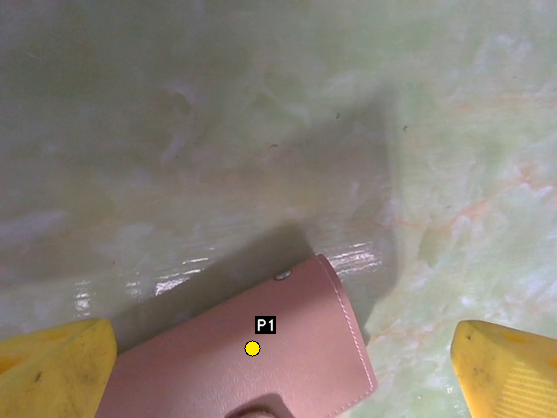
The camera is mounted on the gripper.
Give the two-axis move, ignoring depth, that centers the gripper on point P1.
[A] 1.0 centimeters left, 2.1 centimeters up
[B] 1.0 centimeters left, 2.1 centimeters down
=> [B]
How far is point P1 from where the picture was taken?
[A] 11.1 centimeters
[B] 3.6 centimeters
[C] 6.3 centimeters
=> [A]
